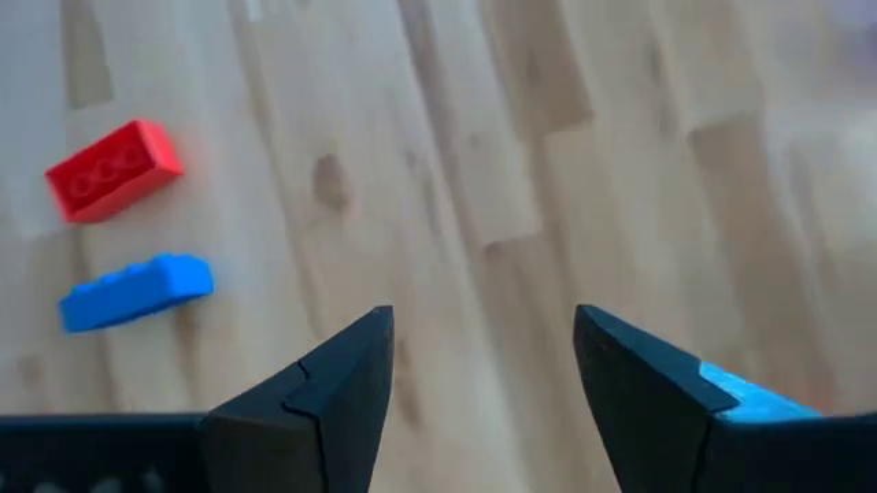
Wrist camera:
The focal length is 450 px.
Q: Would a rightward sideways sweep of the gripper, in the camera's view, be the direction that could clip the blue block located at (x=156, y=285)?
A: No
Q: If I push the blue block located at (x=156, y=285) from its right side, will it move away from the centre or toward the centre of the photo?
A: Away from the centre
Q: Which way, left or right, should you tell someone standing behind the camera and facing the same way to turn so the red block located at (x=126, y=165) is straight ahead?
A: Left
